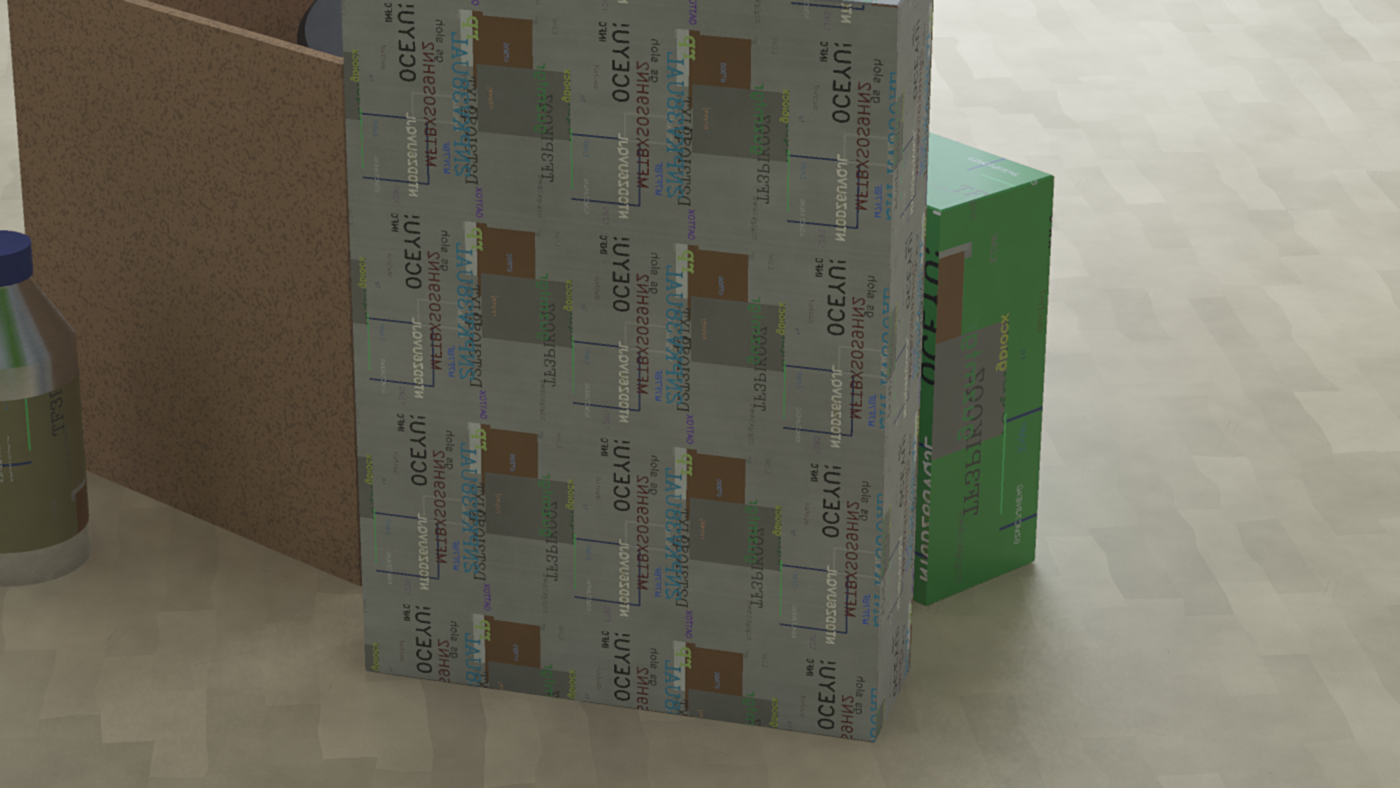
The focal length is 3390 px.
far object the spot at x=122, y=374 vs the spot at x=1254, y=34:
The spot at x=1254, y=34
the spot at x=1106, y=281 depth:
1.68 m
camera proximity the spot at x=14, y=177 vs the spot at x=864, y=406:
The spot at x=864, y=406
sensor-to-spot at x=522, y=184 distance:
1.20 m
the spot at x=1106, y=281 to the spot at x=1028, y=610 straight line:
0.37 m
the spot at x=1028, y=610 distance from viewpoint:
1.35 m
